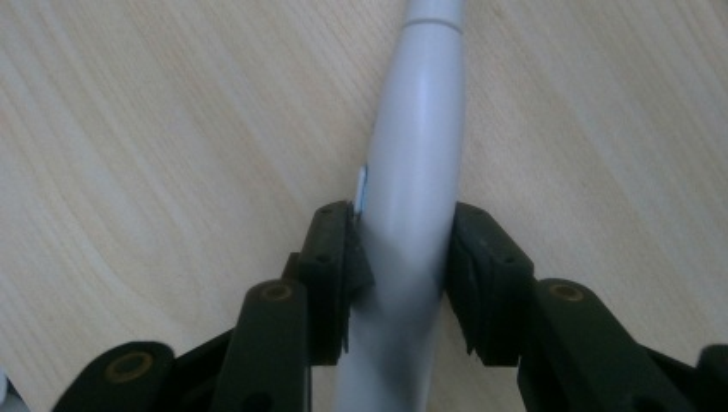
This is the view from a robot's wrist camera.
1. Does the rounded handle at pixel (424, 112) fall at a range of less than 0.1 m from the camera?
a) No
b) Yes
b
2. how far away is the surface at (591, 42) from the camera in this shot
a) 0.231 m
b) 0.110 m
b
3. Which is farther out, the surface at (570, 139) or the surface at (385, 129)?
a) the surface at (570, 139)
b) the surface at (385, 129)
a
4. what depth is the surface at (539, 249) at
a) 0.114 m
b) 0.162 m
a
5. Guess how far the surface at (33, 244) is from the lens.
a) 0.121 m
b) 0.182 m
a
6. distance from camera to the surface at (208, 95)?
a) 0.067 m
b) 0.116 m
b
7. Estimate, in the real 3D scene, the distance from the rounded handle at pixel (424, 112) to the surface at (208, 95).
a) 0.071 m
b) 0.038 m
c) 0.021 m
a
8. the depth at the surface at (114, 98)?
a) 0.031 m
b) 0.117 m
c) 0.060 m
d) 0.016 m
b
